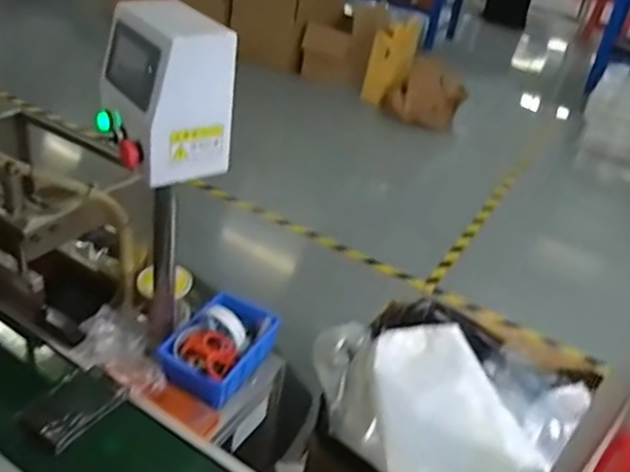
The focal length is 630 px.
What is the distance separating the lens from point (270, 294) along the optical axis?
279.9 cm

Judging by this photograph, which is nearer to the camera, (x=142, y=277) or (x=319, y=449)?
(x=142, y=277)

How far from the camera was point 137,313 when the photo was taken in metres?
1.149

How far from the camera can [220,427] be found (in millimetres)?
1008

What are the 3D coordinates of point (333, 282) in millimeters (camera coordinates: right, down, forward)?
(70, 189, 2632)

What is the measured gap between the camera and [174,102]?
76.7 cm

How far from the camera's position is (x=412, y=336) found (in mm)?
1305

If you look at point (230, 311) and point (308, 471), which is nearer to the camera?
point (230, 311)

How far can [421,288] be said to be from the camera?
2.500m

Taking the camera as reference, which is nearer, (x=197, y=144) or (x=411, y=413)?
(x=197, y=144)

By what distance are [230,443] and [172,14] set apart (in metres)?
0.675

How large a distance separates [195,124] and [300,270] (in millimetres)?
1971

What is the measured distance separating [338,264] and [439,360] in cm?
139.0

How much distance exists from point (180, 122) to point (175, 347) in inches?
16.69

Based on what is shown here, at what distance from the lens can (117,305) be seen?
1110mm

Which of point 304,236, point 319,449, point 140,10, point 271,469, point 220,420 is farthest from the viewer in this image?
point 304,236

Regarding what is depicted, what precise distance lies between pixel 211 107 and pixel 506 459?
77.2 cm

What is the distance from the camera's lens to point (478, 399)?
3.876 ft

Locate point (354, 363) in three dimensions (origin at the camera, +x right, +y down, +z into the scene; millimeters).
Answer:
(75, 252, 1287)

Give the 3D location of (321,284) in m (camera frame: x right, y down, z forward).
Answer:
(0.020, 0.200, 2.672)

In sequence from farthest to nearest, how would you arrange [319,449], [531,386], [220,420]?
[531,386], [319,449], [220,420]

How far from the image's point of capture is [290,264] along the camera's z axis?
9.071 ft

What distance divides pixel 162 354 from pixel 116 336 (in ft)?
0.318
